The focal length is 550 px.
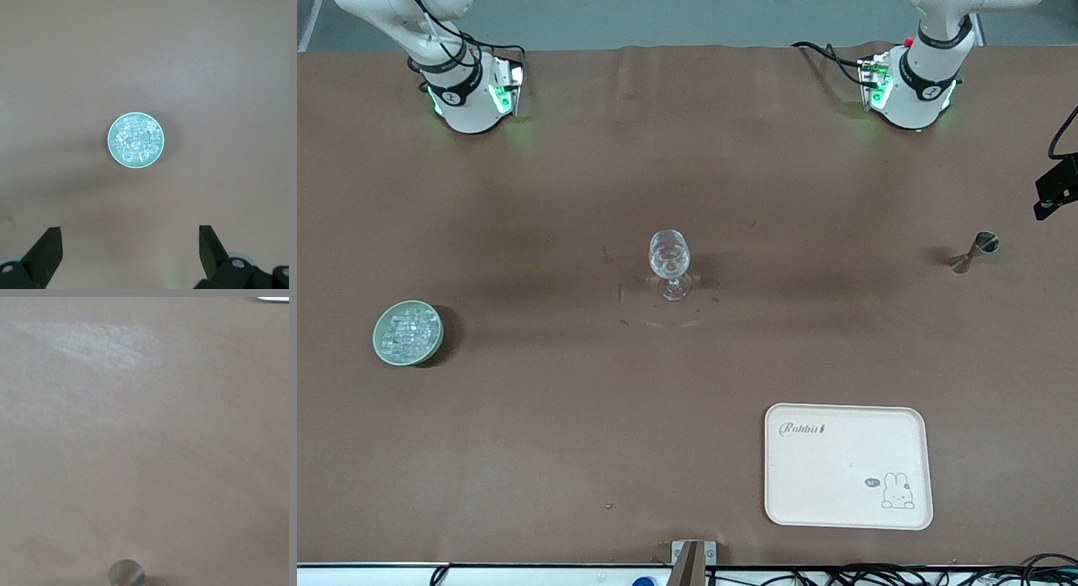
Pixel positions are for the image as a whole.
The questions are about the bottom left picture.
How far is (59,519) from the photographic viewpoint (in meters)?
0.631

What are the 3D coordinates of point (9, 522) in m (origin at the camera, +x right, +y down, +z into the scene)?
(-0.151, 0.092, 0.638)

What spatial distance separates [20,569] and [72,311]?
0.973 ft

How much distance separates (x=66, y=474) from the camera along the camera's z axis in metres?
0.625

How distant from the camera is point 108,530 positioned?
2.048ft

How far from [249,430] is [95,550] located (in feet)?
0.722

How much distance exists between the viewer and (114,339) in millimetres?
604

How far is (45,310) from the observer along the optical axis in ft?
2.006

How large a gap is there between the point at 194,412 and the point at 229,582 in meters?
0.198

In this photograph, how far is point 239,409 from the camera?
593 millimetres

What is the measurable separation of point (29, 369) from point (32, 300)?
73mm

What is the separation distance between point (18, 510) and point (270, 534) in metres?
0.285

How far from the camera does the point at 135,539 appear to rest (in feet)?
2.037

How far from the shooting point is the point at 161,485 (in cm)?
61.1

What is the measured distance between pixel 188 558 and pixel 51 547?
15.7 cm

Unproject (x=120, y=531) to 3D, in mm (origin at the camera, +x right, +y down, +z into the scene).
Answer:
(-26, 103, 623)

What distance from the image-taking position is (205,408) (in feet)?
1.961

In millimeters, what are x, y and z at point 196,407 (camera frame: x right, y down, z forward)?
(59, -37, 599)
